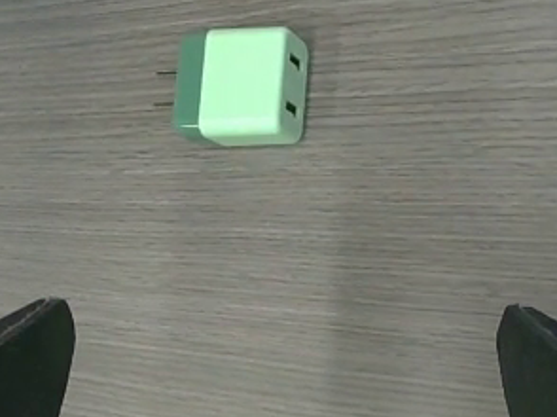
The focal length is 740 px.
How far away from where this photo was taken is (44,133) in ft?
1.134

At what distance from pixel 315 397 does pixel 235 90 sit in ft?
0.380

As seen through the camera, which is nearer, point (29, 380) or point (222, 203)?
point (29, 380)

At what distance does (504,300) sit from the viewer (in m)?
0.246

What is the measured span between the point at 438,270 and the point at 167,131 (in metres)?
0.129

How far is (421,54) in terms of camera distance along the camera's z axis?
27.1cm

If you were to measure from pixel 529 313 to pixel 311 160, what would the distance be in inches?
6.18

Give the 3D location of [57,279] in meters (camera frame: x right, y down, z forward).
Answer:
(-0.098, 0.032, 0.331)

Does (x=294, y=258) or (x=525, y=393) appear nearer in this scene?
(x=525, y=393)

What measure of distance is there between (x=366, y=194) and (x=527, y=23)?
8.1 centimetres

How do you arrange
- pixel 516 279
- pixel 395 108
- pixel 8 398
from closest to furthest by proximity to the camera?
pixel 8 398, pixel 516 279, pixel 395 108

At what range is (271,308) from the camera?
283 millimetres

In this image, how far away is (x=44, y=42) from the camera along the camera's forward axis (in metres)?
0.353

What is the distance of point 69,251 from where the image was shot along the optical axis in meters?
0.330

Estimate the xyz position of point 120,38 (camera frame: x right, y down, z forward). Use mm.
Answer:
(-70, -75, 333)

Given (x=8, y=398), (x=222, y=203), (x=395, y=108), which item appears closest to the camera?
(x=8, y=398)

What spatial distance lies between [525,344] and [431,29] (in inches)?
6.51

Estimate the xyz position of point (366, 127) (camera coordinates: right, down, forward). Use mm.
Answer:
(33, -30, 277)

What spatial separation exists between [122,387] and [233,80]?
13.5 centimetres

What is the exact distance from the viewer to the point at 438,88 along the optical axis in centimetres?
26.7

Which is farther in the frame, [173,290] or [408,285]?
[173,290]

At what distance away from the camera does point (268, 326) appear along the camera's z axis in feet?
0.929

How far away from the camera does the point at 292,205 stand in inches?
11.23
